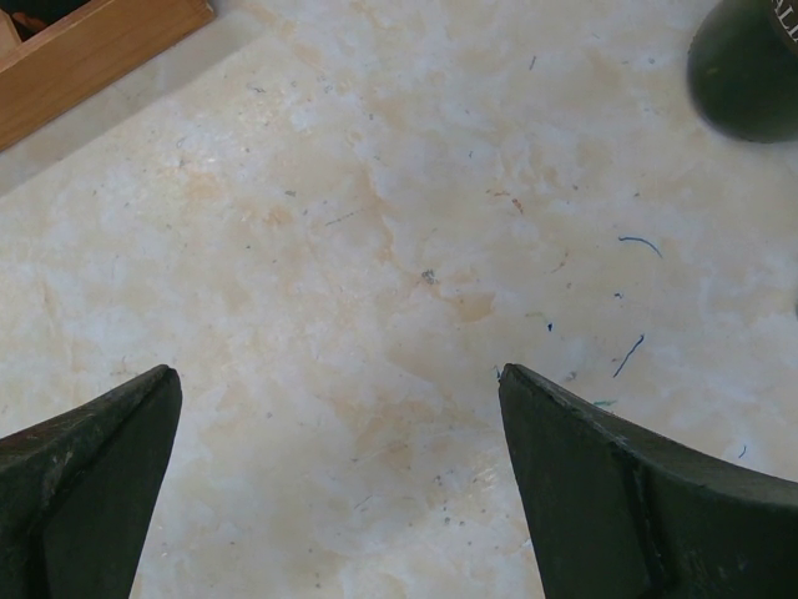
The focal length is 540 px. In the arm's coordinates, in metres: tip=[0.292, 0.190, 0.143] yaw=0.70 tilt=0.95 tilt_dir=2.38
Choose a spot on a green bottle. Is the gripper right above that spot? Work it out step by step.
Green bottle: at (784, 55)
Spot straight below the gripper: (379, 360)
Gap right in the image ≈ 0.151 m
Gap up in the image ≈ 0.112 m
Image right, in the arm's axes = (cos(yaw), sin(yaw)) = (cos(0.70), sin(0.70)) = (0.765, 0.644)
Image up, in the arm's axes = (-sin(yaw), cos(yaw)) = (-0.644, 0.765)
Move = gap right × image right + gap up × image up = 0.151 × (0.765, 0.644) + 0.112 × (-0.644, 0.765) = (0.043, 0.183) m
Target = tip + move = (0.292, 0.190) + (0.043, 0.183) = (0.335, 0.373) m
Distance to move = √(0.043² + 0.183²) = 0.188 m
Lined up (within 0.02 m)? 0.188 ≥ 0.02, so no
